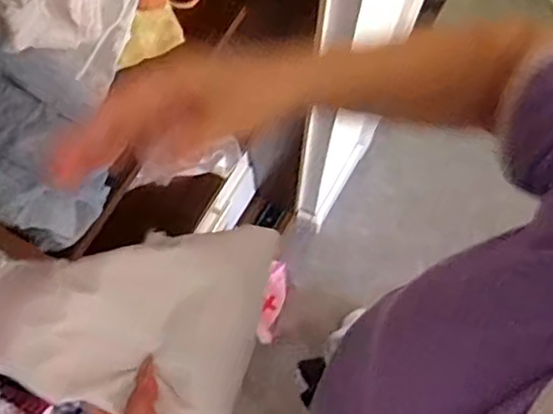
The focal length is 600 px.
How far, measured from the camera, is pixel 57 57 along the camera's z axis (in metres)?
0.667

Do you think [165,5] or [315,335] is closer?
[165,5]

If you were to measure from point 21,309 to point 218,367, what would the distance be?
131mm

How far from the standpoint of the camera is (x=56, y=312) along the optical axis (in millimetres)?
375

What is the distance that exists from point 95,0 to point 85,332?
1.450 ft

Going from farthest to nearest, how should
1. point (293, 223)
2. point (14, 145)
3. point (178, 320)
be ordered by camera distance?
point (293, 223)
point (14, 145)
point (178, 320)

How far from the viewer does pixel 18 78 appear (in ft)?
2.102

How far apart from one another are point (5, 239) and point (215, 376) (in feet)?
0.880

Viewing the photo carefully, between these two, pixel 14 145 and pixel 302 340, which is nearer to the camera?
pixel 14 145

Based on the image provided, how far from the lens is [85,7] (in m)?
0.677

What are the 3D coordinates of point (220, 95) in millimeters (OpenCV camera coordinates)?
(-30, -60, 327)

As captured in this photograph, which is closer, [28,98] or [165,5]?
[28,98]

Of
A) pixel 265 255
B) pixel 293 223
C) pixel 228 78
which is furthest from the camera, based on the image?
pixel 293 223

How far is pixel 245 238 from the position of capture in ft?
1.438

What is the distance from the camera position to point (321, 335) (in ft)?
4.997

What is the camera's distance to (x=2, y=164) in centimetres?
60.4

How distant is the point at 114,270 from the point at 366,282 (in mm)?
1215

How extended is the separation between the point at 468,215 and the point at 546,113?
3.971 feet

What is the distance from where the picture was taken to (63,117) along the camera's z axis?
0.646 metres

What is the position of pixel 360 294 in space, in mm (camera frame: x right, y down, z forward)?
(215, 224, 1540)

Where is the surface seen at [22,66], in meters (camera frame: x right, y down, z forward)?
(-0.269, -0.149, 0.642)

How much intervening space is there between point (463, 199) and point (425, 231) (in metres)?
0.122

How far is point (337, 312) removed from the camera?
1523mm
